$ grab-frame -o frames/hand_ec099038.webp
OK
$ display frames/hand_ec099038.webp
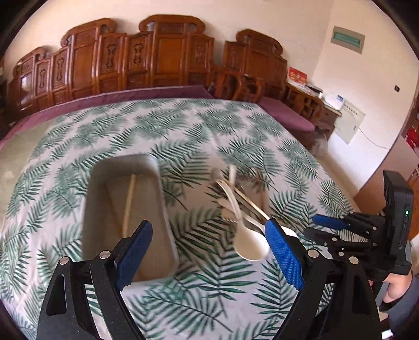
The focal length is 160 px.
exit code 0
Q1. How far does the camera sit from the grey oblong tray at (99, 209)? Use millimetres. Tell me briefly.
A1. Roughly 225 mm from the viewpoint.

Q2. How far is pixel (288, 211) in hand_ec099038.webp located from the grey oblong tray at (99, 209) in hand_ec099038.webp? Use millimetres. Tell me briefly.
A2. Around 360 mm, point to point.

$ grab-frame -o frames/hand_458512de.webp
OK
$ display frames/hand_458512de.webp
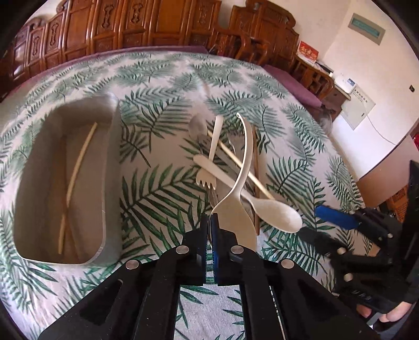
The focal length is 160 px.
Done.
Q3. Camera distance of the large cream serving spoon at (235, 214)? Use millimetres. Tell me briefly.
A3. Estimated at 144 mm.

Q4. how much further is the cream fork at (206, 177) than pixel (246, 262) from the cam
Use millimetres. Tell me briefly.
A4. Close to 133 mm.

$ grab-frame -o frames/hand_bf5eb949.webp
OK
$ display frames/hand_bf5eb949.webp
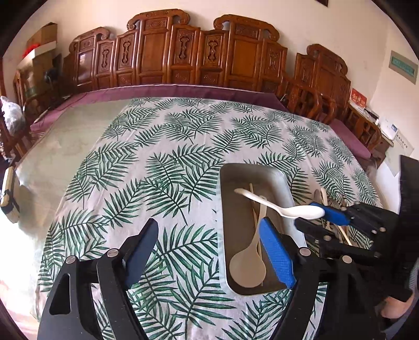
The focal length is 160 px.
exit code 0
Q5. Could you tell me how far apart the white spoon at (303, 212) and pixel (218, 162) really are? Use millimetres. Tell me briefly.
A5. roughly 221 mm

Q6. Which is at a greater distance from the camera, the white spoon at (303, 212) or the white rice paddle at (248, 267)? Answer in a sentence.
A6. It would be the white rice paddle.

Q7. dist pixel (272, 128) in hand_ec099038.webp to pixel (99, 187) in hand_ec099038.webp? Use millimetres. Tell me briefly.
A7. 591 mm

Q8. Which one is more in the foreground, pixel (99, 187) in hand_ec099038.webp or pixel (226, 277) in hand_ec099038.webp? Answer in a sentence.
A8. That's pixel (226, 277) in hand_ec099038.webp.

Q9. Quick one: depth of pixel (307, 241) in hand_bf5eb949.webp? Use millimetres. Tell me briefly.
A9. Approximately 244 mm.

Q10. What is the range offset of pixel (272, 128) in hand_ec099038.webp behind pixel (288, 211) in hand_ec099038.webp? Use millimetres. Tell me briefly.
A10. 269 mm farther.

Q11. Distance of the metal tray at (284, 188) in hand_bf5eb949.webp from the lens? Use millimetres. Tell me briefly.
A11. Approximately 266 mm.

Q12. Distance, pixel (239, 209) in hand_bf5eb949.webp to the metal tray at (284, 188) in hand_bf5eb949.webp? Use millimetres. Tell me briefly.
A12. approx 89 mm

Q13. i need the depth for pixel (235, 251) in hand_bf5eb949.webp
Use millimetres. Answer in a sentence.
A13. That's 227 mm.

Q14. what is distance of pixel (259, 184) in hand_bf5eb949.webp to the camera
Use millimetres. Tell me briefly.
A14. 312 mm.

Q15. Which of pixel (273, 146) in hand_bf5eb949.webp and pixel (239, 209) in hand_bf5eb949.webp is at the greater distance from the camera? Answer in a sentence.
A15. Pixel (273, 146) in hand_bf5eb949.webp sits farther back.

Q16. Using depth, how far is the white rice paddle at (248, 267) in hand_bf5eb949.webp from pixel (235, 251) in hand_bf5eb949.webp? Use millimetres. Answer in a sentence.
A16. It comes to 32 mm.

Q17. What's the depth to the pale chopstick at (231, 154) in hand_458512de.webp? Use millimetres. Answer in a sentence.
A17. The pale chopstick at (231, 154) in hand_458512de.webp sits about 218 mm away.

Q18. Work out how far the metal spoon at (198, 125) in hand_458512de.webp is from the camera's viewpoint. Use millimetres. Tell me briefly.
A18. Roughly 248 mm.

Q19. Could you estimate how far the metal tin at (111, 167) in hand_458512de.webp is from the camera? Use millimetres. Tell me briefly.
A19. 134 mm.

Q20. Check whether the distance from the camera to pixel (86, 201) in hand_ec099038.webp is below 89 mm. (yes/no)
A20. No.

